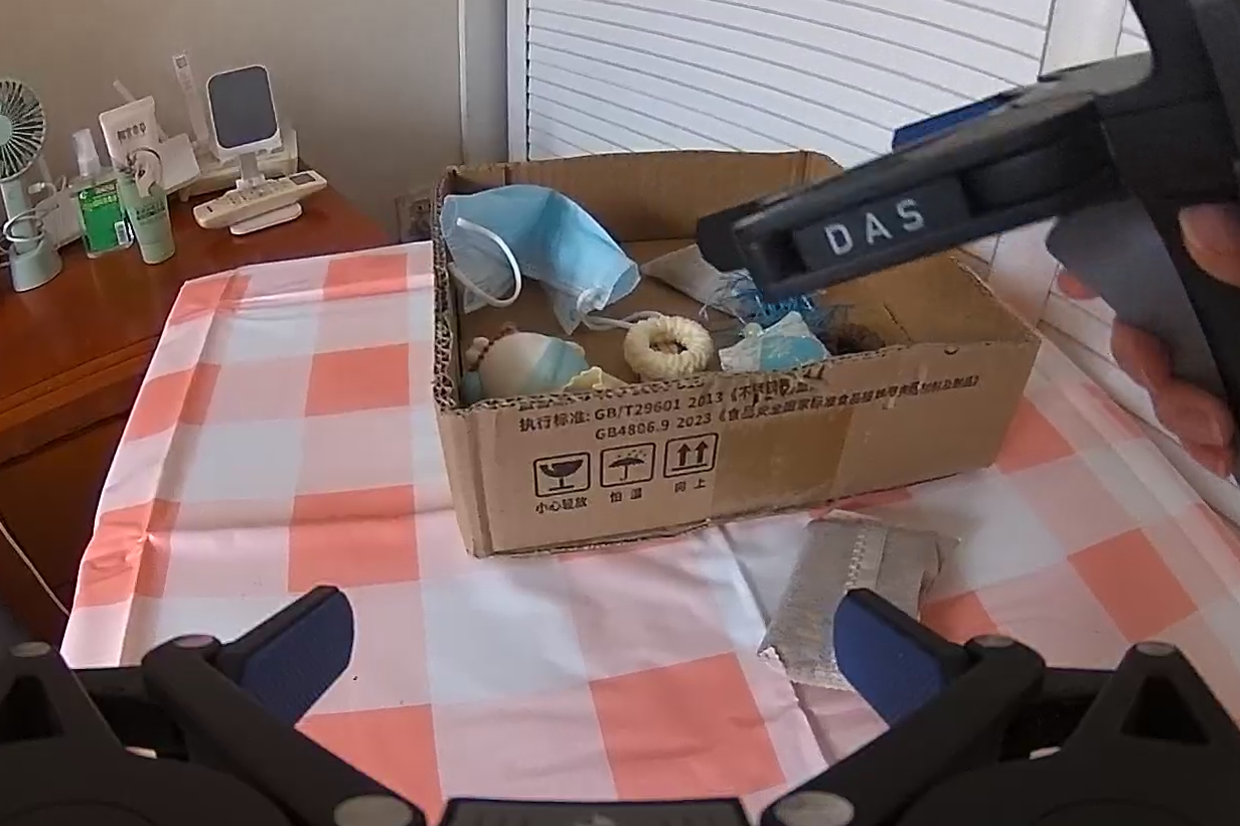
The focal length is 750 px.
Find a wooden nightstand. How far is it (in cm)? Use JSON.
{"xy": [39, 374], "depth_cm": 48.4}
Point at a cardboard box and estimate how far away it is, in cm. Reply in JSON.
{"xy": [565, 470], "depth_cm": 27.2}
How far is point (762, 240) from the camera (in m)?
0.17
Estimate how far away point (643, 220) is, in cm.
48.7
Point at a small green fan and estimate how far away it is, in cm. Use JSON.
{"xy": [0, 129], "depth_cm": 51.5}
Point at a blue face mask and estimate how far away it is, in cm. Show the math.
Location: (503, 233)
Edge pixels: (444, 236), (639, 278)
Size in the image = sqrt((639 - 444)^2 + (278 - 236)^2) = 199 px
Real size ≈ 10.1 cm
Depth = focal length * real size / size in the image = 750 * 10.1 / 199 = 38.1 cm
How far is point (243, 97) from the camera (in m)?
0.63
